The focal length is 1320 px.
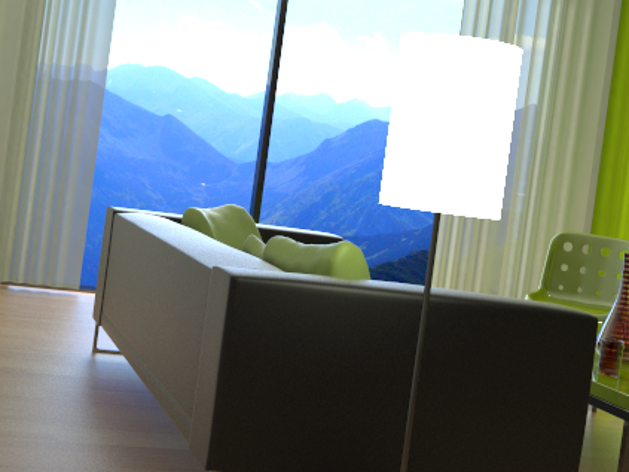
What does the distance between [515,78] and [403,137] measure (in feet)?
0.96

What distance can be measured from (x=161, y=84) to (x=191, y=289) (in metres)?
10.5

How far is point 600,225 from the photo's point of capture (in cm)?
850

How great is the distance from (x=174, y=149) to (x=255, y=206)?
620 cm

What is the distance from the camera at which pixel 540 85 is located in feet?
27.1

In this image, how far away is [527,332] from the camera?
3429 mm

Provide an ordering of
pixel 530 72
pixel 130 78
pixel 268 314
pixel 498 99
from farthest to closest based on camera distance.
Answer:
1. pixel 130 78
2. pixel 530 72
3. pixel 268 314
4. pixel 498 99

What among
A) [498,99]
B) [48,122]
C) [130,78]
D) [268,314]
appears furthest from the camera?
[130,78]

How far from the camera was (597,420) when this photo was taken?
5614 mm

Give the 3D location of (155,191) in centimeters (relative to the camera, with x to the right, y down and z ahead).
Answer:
(-169, -48, 1405)

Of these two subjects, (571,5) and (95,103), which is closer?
(95,103)

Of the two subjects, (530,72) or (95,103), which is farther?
(530,72)

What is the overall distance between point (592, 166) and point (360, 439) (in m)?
5.59

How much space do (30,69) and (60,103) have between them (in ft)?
0.83

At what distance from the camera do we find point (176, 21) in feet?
45.8

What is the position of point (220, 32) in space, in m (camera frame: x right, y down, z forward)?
(-1.00, -2.19, 14.08)

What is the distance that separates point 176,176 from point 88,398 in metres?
9.54

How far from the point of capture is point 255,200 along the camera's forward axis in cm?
801

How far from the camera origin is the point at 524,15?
8.21m

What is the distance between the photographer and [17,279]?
749 centimetres

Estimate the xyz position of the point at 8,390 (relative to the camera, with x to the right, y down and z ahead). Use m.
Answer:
(-1.06, 0.53, 4.61)

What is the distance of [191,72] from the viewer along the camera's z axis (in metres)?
14.0

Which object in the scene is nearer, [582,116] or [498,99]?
[498,99]
